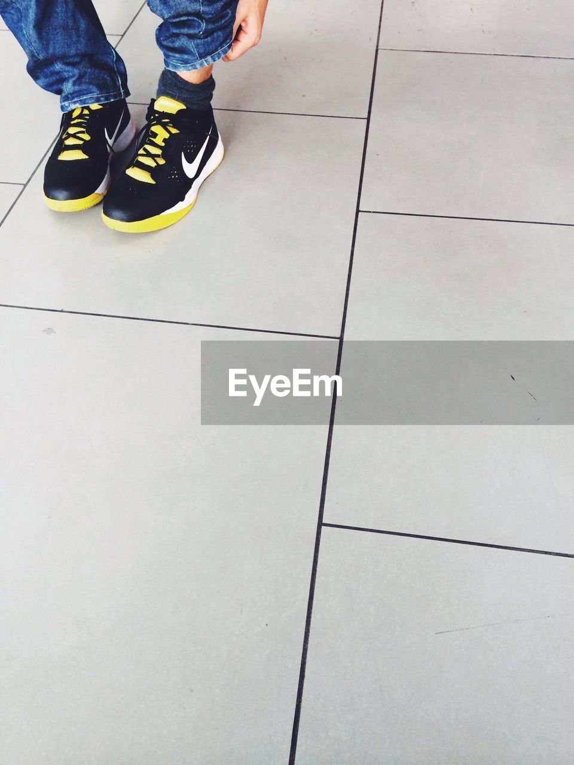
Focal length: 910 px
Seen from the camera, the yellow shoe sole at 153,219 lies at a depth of 1.64 meters.
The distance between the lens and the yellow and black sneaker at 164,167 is 1.67 meters.
